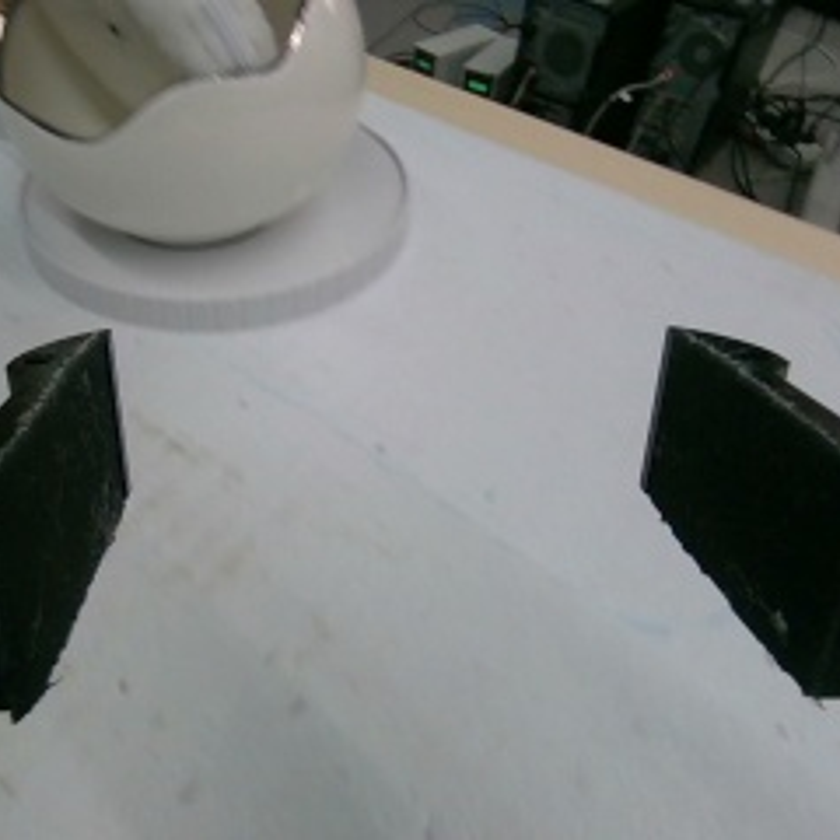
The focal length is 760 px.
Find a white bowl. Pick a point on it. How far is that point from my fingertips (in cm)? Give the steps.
Where the fingertips would meet: pixel (384, 463), depth ≈ 11.2 cm
White bowl: pixel (180, 159), depth ≈ 24.4 cm
Forward = object depth − fingertip depth = 24.4 − 11.2 = 13.2 cm
Right of the fingertips ≈ -5.5 cm
Down from the fingertips ≈ -9.0 cm
Straight-line distance = √(forward² + right² + down²) = √(13.2² + (-5.5)² + (-9.0)²) = 16.9 cm
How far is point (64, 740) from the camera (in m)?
0.183
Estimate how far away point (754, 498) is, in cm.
8.6
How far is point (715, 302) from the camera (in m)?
0.301
